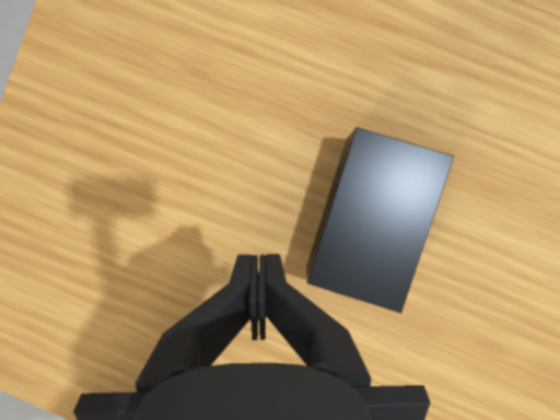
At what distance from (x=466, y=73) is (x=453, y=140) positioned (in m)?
0.06

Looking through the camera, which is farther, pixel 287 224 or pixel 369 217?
pixel 287 224

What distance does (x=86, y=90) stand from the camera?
15.02 inches

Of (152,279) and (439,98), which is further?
(152,279)

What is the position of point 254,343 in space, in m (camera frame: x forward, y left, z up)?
(0.385, 0.026, -0.136)

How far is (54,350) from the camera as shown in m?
0.40

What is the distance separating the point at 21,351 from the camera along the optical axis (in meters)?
0.40

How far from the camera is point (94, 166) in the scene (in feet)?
1.26

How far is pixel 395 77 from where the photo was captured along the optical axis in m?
0.36

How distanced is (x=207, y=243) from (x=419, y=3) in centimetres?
30.7

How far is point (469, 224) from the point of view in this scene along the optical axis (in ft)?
1.20

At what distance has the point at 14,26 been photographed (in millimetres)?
1153

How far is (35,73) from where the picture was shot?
384 millimetres

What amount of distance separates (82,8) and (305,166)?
0.27 meters

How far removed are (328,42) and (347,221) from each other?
182mm

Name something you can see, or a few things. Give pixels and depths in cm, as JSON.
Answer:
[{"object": "box", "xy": [377, 219], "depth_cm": 30.0}]

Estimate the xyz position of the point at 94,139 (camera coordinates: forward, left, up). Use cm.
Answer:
(38.4, 18.7, 7.1)
